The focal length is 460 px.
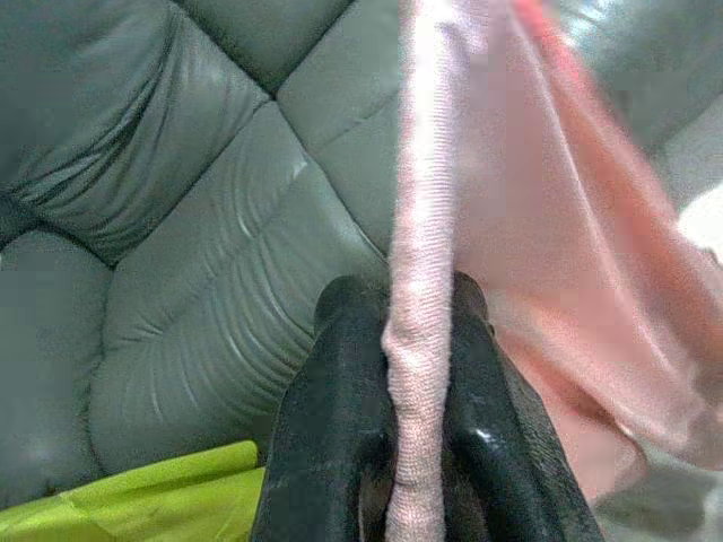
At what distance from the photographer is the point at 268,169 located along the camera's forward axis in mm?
736

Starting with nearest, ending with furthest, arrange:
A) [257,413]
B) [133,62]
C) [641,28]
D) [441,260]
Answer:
[441,260]
[641,28]
[257,413]
[133,62]

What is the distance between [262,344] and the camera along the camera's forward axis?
586mm

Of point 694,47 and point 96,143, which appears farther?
point 96,143

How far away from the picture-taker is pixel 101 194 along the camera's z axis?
845 millimetres

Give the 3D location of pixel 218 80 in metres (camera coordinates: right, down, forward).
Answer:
(-0.275, -0.352, 0.853)

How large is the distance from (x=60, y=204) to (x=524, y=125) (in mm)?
972

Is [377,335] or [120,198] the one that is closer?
[377,335]

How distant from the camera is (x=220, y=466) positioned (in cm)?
44.4

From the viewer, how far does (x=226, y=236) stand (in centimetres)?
72.1

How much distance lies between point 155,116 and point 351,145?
1.382 feet

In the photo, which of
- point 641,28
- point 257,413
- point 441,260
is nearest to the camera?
point 441,260

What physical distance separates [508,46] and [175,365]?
655mm

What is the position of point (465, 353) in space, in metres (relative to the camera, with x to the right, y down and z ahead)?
(0.014, 0.012, 0.064)

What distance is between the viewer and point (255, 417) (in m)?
0.63

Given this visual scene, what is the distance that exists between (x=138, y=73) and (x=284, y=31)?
27.0 centimetres

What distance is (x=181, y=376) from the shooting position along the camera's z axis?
624 millimetres

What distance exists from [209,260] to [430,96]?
0.70 m

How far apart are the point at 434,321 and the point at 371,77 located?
68.5cm

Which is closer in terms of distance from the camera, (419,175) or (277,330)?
(419,175)

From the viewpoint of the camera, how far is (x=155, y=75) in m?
0.82

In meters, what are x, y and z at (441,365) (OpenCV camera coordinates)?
(0.010, 0.013, 0.061)

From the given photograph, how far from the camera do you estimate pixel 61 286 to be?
2.755 feet
